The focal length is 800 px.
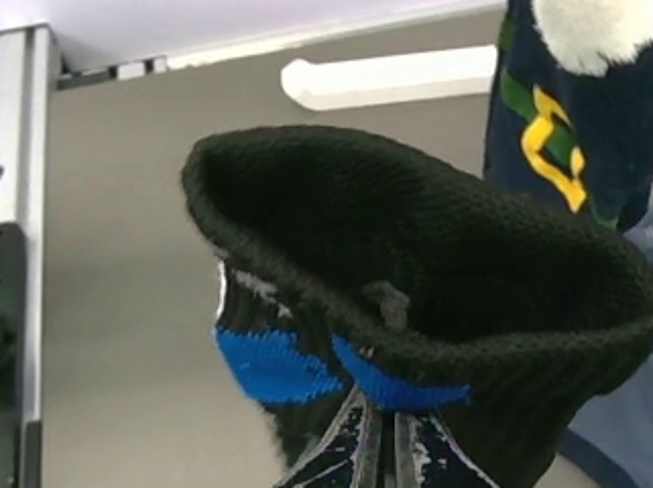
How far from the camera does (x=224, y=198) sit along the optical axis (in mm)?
120

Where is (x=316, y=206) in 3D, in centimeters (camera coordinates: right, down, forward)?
(-0.1, -0.6, 12.3)

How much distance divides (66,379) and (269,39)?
1.216 feet

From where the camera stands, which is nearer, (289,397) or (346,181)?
(346,181)

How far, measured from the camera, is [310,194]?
0.122m

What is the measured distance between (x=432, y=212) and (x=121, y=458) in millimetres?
396

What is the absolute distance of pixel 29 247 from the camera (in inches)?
22.25

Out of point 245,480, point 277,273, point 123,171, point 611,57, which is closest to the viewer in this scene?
point 277,273

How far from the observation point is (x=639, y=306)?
0.105 meters

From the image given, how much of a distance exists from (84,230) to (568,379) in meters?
0.501

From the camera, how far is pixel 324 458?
0.105 metres

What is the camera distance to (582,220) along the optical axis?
0.111 metres

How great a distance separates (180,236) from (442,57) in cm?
23.6

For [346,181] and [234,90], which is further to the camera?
[234,90]

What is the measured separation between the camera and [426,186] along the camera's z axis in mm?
116

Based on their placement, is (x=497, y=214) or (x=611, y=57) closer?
(x=497, y=214)

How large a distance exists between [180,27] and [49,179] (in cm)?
20.3

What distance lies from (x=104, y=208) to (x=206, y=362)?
152 mm

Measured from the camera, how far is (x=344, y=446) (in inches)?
4.31

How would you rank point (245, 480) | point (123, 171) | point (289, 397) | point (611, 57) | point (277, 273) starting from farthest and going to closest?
point (123, 171)
point (245, 480)
point (611, 57)
point (289, 397)
point (277, 273)

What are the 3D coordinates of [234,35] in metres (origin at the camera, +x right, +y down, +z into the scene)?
(-0.080, -0.186, 0.739)

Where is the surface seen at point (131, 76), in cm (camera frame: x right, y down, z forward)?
(-15.4, -13.3, 66.7)

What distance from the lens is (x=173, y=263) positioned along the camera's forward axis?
543 mm
